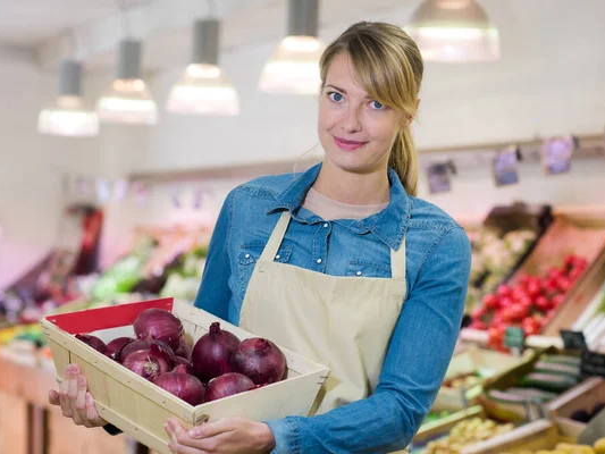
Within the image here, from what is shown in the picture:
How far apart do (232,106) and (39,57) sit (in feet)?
13.0

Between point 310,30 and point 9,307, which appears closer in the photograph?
point 310,30

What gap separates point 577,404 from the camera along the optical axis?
11.4ft

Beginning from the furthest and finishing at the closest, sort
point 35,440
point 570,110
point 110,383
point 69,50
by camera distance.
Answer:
point 69,50
point 35,440
point 570,110
point 110,383

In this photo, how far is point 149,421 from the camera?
4.95ft

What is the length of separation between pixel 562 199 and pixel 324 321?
3.30 m

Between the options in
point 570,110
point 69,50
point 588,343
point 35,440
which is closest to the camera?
point 588,343

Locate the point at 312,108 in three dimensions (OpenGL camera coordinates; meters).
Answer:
(0.07, 0.86, -6.21)

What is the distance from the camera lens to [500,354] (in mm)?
4159

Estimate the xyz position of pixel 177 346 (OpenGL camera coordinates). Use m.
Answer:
(-0.25, -0.24, -1.72)

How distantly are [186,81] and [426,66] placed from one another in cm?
159

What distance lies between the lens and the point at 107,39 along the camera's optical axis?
6.64 meters

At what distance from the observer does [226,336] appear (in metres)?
1.63

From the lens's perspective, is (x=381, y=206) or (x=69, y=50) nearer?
(x=381, y=206)

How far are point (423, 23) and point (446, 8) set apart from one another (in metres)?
0.11

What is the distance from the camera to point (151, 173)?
783 cm

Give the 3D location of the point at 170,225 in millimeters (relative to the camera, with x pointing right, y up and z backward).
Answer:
(-1196, 15, -7777)

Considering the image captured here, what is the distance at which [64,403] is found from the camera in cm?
172

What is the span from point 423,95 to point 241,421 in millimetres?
4099

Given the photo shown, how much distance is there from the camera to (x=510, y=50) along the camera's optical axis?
4.84m

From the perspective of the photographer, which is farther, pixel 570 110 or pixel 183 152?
pixel 183 152

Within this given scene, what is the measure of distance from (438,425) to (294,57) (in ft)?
5.64

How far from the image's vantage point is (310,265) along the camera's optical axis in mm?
1782
